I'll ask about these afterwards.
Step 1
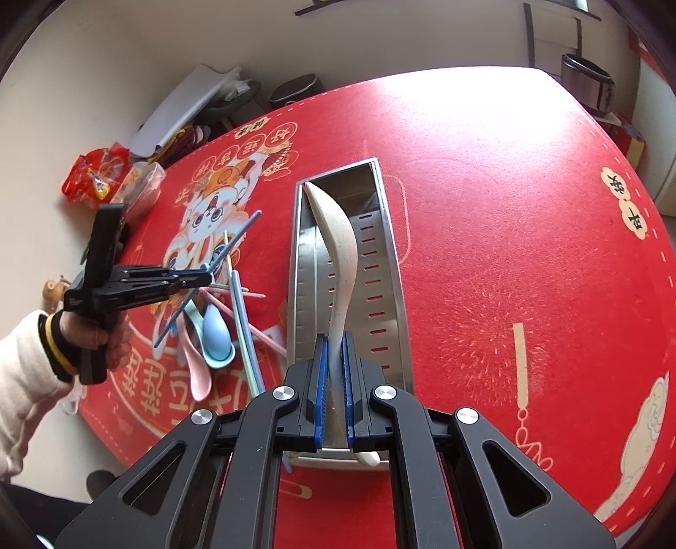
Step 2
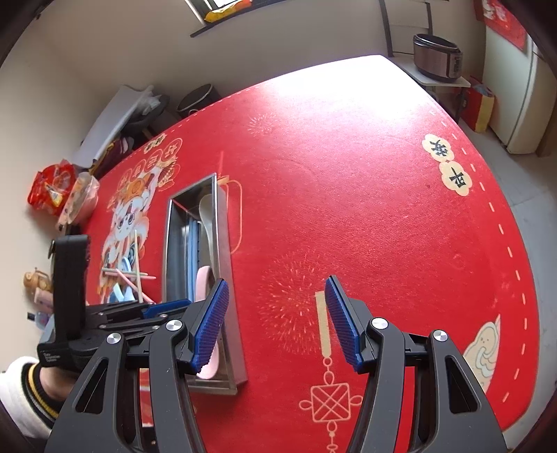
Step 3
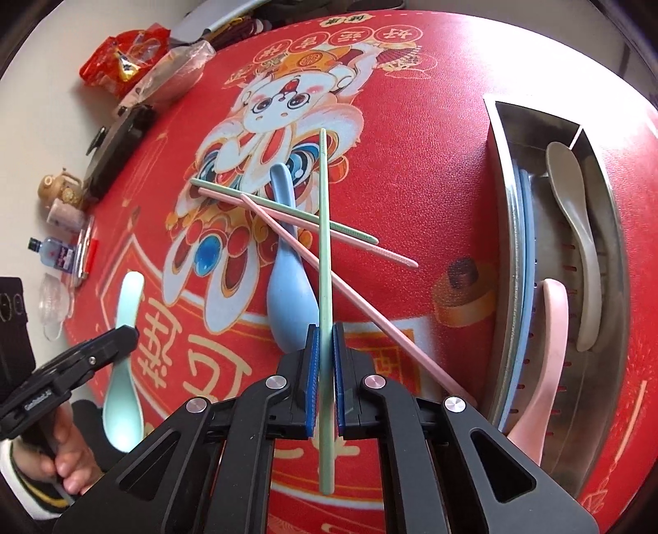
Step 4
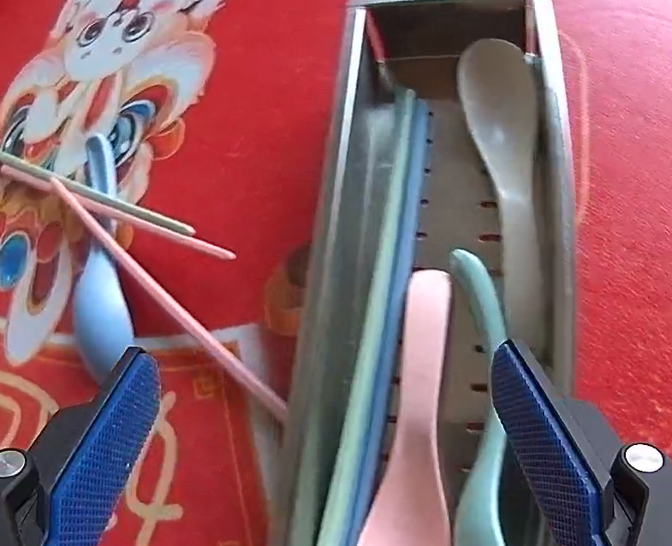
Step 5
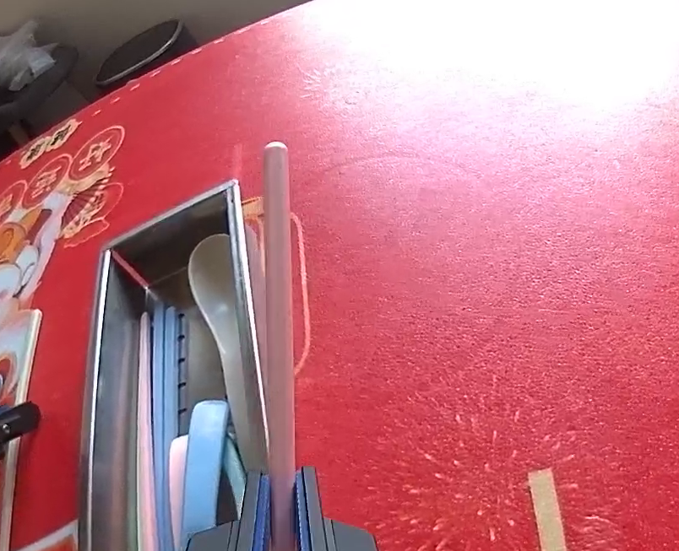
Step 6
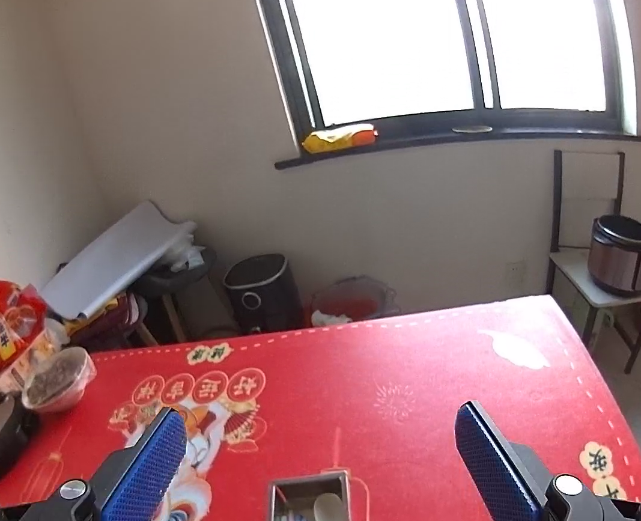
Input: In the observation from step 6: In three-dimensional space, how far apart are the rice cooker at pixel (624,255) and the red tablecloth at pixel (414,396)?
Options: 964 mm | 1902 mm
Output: 964 mm
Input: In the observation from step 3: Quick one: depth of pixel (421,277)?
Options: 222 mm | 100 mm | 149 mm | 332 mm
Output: 149 mm
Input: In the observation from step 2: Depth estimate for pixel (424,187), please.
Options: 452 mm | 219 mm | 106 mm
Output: 219 mm
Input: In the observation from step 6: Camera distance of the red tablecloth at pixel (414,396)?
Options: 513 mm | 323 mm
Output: 513 mm
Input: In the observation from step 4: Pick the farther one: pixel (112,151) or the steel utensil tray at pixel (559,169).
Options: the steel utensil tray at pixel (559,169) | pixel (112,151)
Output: pixel (112,151)
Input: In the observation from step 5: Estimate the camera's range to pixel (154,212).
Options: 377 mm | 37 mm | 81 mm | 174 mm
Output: 377 mm
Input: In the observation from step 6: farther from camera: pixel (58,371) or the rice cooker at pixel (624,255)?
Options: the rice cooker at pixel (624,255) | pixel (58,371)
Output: the rice cooker at pixel (624,255)
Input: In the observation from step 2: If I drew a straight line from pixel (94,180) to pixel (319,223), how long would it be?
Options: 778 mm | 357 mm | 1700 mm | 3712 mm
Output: 778 mm
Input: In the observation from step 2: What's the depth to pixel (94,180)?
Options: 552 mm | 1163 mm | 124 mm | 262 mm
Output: 552 mm
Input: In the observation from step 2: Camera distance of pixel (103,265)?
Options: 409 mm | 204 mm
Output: 409 mm
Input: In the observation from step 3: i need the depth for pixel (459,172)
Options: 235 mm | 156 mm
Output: 156 mm
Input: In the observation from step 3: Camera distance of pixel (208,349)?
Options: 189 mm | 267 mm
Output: 189 mm
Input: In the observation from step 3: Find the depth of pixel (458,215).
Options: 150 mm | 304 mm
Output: 150 mm
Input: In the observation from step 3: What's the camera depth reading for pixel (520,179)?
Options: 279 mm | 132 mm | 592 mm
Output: 132 mm
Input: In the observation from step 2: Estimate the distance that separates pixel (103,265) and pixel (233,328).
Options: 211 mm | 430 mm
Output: 430 mm
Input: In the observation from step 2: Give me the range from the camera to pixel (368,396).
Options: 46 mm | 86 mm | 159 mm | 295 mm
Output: 46 mm
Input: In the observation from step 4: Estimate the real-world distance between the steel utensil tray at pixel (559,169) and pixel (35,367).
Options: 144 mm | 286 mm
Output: 286 mm
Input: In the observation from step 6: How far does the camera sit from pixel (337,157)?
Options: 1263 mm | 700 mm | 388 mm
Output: 1263 mm
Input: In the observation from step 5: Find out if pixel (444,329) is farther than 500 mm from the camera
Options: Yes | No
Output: No
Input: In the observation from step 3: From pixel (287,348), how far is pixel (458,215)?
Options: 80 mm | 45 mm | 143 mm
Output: 143 mm
